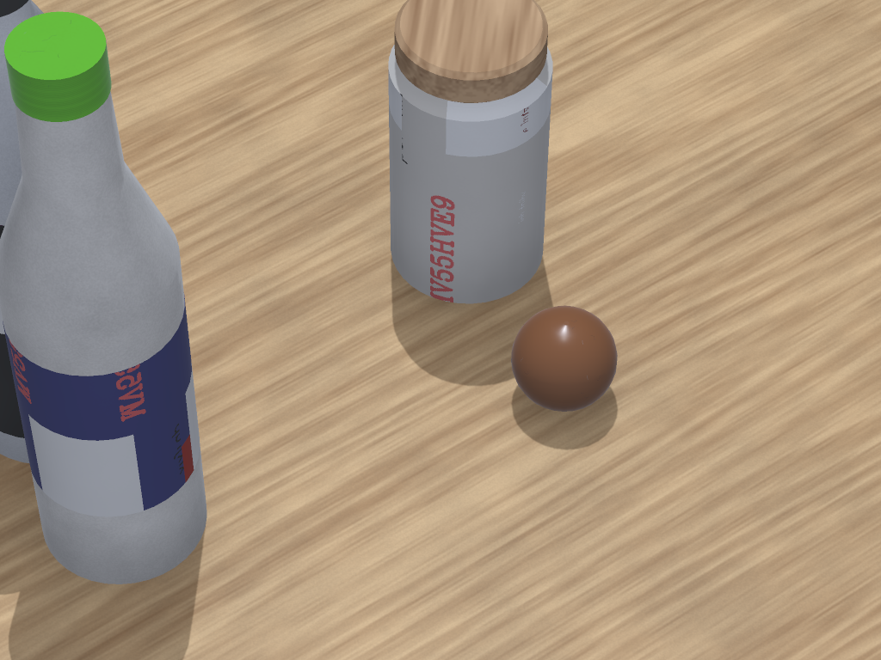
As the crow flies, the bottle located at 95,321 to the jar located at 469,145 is 18.2 centimetres.
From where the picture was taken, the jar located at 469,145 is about 91.0 centimetres away.
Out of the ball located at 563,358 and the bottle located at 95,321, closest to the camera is the bottle.
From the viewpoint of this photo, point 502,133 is 90.9 centimetres away.
